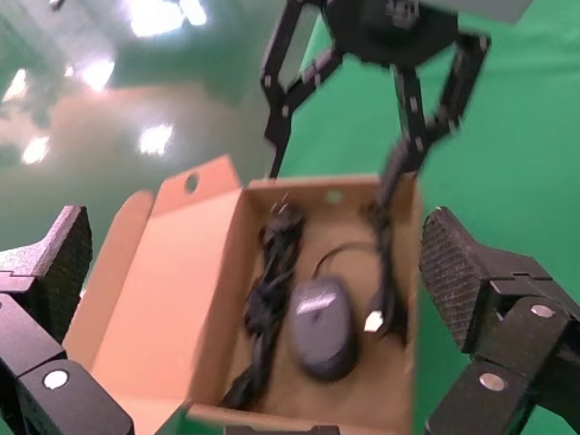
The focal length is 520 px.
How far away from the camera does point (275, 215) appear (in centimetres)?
57.3

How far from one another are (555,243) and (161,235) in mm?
425

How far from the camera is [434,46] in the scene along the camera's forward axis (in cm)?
32.6

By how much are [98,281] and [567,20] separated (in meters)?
0.638

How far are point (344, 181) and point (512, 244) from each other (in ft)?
0.538

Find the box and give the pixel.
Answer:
(314, 422)

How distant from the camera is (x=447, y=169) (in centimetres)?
56.4

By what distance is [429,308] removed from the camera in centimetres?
48.6

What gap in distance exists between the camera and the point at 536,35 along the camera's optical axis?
2.044 feet

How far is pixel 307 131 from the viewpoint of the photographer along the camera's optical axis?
2.174 ft

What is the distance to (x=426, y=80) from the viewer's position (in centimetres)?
64.8

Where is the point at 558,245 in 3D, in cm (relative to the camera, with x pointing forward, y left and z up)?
(48.3, -23.1, -2.4)

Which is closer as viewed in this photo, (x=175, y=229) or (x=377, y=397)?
(x=377, y=397)

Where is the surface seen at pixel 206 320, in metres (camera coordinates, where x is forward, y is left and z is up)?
(0.502, 0.083, -0.100)

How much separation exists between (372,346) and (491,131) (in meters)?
0.266

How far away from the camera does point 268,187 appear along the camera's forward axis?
0.568m

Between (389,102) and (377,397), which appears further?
(389,102)
